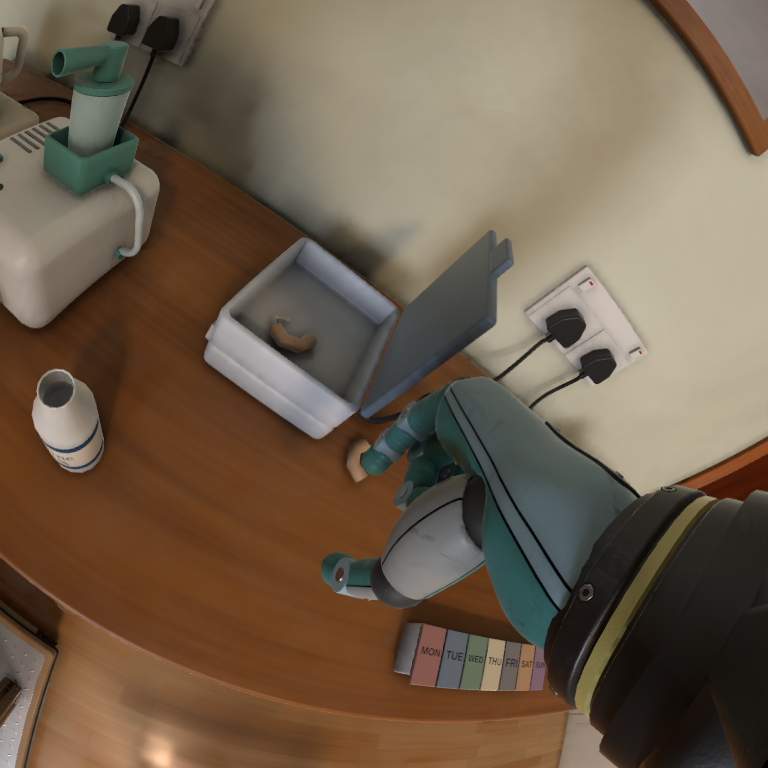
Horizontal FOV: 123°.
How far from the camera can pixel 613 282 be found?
38.0cm

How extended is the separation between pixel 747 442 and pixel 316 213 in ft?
3.064

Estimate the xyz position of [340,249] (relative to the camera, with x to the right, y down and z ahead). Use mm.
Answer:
(-57, -177, 448)

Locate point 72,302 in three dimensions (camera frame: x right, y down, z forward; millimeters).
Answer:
(-248, -65, 205)

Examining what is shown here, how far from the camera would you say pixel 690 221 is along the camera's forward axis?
28.7 centimetres

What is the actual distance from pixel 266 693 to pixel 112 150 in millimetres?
377

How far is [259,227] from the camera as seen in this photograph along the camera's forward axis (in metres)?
0.375

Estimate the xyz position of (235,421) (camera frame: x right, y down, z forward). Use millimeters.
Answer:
(-113, 29, 257)

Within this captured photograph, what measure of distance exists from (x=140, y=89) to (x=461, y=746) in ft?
6.775

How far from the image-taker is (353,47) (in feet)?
0.847

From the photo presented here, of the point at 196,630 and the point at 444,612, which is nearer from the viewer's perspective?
the point at 196,630

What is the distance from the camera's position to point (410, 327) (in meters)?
0.278

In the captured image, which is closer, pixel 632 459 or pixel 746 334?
pixel 746 334

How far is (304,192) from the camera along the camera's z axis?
1.305ft

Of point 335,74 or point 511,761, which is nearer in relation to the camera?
point 335,74

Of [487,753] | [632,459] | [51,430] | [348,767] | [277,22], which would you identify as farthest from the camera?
[487,753]

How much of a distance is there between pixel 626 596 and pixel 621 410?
1.972ft

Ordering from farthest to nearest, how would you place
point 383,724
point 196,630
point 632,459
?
point 383,724 > point 632,459 > point 196,630

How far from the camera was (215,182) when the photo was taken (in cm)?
36.6

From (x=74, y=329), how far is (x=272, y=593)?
24.4 centimetres

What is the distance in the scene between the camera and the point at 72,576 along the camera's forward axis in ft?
0.441

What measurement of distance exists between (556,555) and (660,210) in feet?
1.438

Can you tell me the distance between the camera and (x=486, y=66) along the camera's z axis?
249mm
